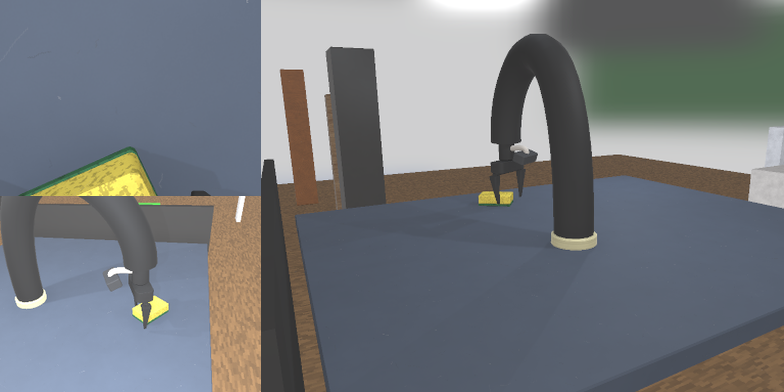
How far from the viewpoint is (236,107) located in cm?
12.5

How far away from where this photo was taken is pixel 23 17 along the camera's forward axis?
0.115 m

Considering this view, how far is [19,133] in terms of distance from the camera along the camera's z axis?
0.122 meters

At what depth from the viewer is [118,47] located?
0.118 metres

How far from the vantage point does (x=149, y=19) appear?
117mm

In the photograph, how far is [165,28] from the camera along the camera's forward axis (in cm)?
11.8
